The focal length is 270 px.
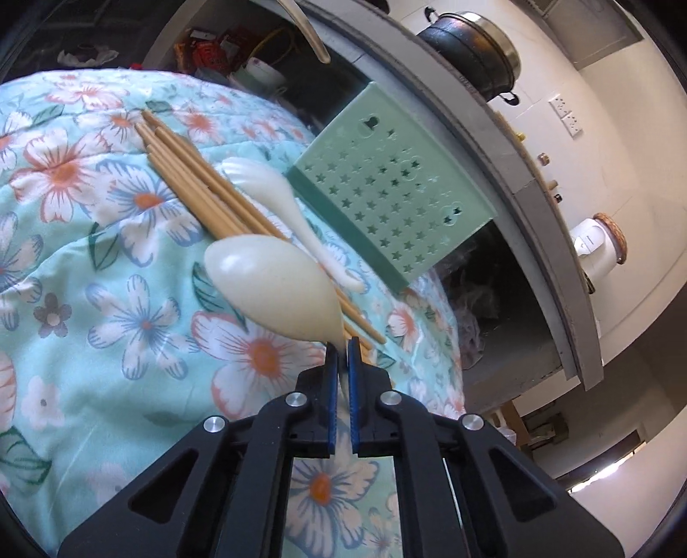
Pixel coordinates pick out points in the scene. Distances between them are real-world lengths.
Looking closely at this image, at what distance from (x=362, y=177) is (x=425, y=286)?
213 mm

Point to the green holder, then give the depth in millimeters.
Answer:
(395, 189), 245 millimeters

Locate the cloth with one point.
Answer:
(107,279)

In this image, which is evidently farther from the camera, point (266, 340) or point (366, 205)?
point (366, 205)

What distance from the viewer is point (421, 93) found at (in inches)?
13.66

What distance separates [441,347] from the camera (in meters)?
0.317

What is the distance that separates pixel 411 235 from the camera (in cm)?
26.0

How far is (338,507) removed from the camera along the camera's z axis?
9.2cm

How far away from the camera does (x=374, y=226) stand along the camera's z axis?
0.264 m

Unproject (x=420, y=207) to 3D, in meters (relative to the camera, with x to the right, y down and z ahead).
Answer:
(0.076, -0.071, 0.248)

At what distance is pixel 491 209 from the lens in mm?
230

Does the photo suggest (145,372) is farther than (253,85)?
No

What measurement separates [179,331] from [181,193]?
8.5 cm

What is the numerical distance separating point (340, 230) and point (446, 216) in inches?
4.24

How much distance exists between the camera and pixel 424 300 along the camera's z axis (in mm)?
334

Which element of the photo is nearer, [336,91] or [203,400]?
[203,400]

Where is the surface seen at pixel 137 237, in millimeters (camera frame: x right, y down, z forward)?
(-97, -20, 96)

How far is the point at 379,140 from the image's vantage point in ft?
0.757

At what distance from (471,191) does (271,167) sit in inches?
7.96

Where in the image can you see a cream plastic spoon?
(270, 288)
